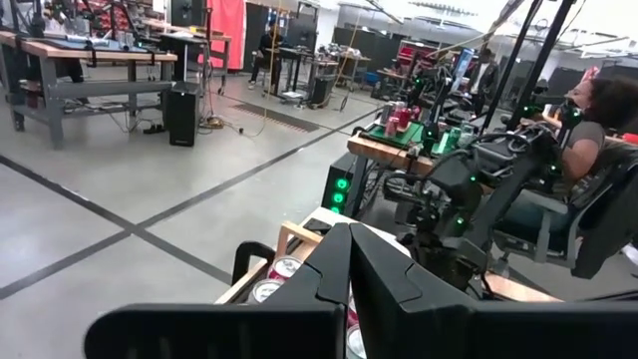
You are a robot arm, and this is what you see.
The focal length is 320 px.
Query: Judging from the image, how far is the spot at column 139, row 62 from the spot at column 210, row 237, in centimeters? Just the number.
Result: 230.3
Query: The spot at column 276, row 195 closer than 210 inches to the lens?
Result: yes
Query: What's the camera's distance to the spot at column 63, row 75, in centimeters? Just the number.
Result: 279.5
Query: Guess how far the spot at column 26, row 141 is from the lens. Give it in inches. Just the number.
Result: 110.7
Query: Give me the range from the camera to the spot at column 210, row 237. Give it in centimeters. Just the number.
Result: 213.4
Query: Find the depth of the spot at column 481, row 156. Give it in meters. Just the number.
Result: 0.546
